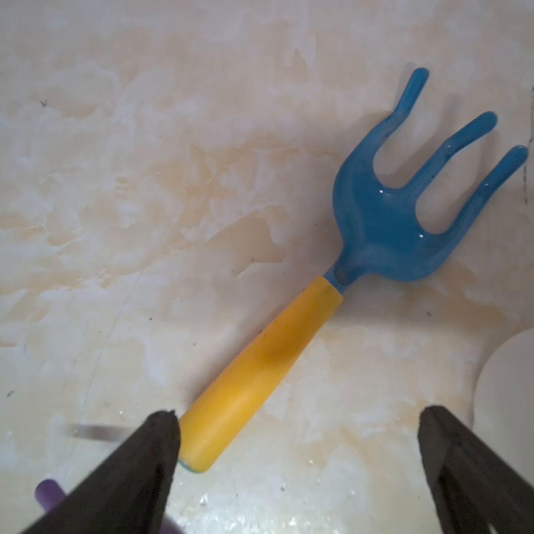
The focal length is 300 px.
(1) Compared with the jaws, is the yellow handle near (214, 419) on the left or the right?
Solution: left
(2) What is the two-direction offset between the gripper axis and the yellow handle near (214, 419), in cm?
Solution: left 3.8 and down 3.3
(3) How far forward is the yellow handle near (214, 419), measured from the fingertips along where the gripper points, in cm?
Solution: 3.0
